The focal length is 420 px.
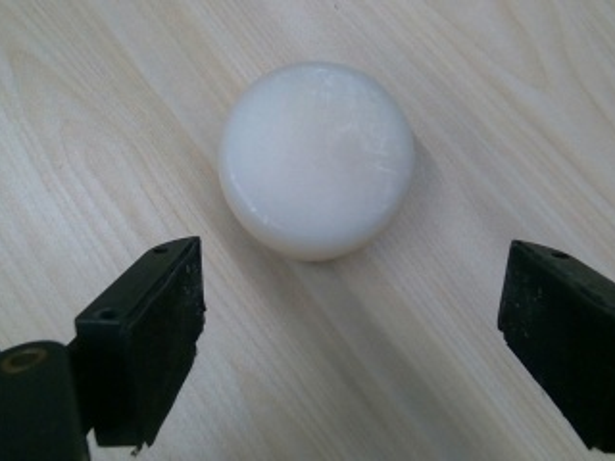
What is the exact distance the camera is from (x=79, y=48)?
0.172 m

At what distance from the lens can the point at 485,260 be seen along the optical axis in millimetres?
166

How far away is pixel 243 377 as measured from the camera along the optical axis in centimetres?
15.9

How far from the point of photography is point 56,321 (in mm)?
160

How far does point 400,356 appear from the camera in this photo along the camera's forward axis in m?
0.161

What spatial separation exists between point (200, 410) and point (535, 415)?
128 millimetres

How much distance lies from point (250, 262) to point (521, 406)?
11.9 centimetres

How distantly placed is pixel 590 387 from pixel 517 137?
0.417 feet

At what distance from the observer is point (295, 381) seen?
0.159 m

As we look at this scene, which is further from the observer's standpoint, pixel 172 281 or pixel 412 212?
pixel 412 212

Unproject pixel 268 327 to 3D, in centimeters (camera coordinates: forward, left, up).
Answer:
(16.1, 1.5, -3.7)

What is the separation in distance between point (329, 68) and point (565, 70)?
0.359 feet

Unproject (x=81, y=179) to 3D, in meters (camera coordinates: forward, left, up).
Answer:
(0.166, 0.090, 0.020)

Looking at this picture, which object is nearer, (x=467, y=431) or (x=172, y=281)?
(x=172, y=281)

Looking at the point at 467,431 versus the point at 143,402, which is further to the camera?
the point at 467,431

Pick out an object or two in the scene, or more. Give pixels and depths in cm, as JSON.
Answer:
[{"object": "soap bar", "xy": [318, 160], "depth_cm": 13.0}]

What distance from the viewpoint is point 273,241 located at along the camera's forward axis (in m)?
0.137

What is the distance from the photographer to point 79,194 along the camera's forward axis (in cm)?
16.5
